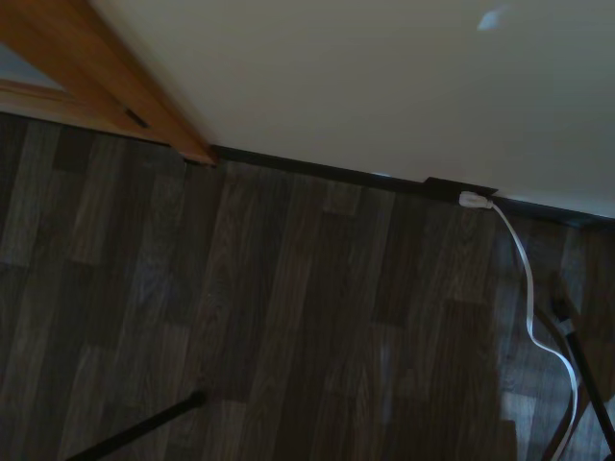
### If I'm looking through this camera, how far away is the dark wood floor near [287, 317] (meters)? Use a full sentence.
Seen from the camera, the dark wood floor near [287, 317] lies at a depth of 1.22 meters.

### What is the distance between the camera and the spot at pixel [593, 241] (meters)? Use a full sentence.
Along the camera's viewing axis, the spot at pixel [593, 241] is 1.25 meters out.

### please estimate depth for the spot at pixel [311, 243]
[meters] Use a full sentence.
From the lens, the spot at pixel [311, 243] is about 1.23 meters away.

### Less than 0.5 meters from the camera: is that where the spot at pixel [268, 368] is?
no

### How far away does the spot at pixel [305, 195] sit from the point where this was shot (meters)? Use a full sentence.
From the lens, the spot at pixel [305, 195] is about 1.23 meters away.

